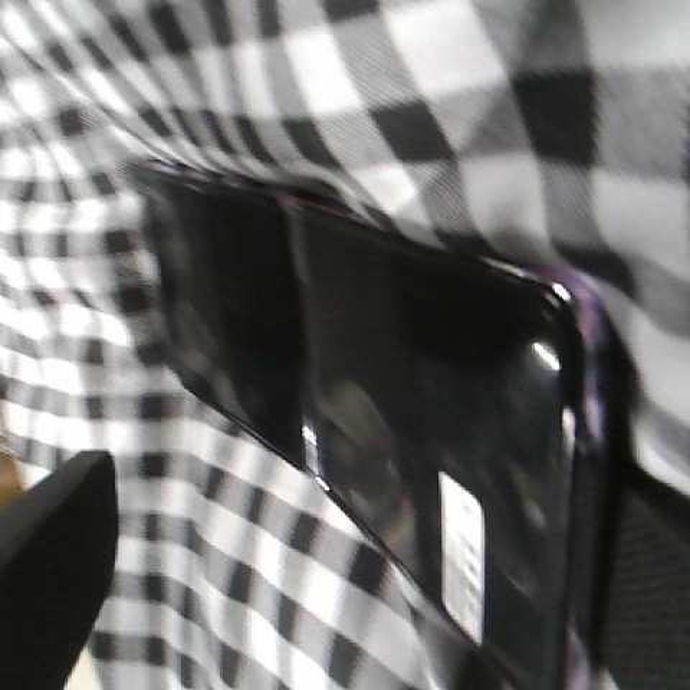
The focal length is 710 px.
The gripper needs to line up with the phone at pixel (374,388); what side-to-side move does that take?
Right by 0.2 in.

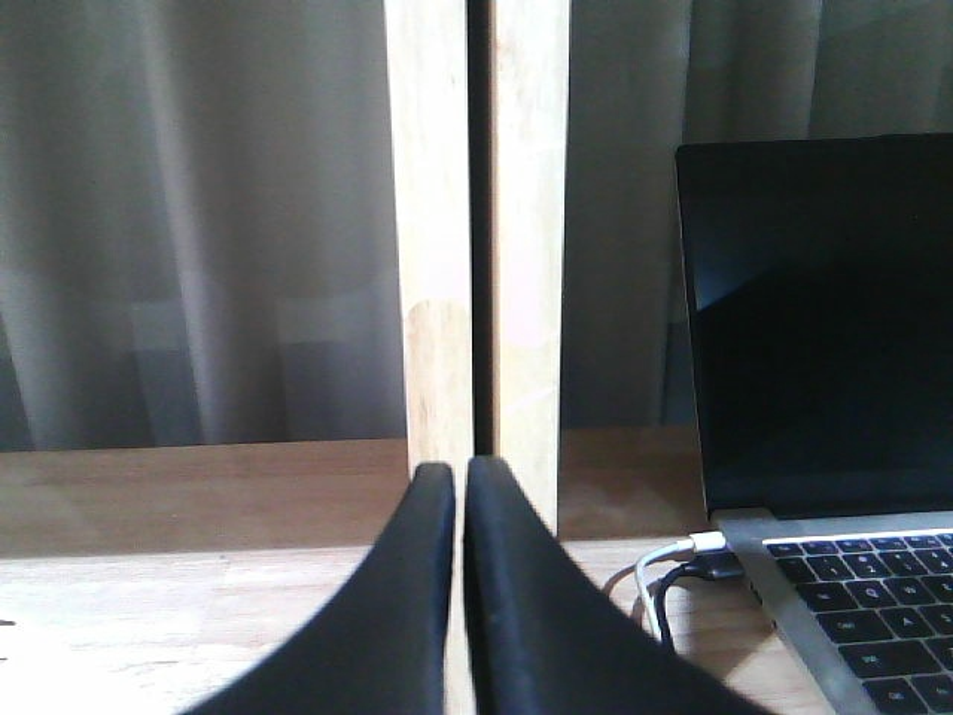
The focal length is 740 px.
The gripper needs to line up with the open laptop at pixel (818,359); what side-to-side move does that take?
Right by 8.3 in.

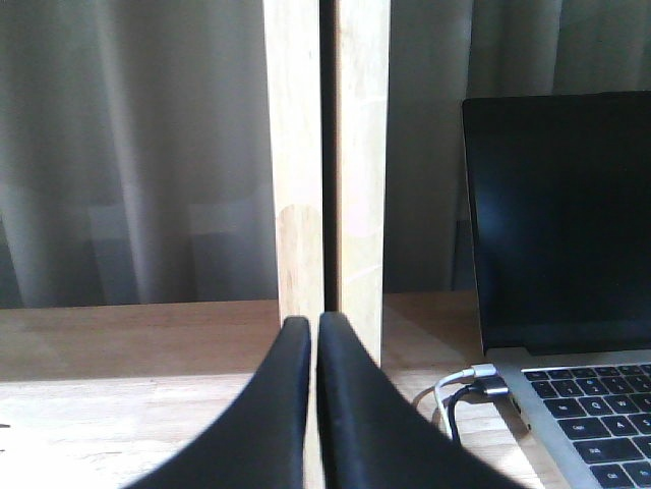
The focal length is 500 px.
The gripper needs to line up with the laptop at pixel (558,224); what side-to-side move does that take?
Right by 8.3 in.

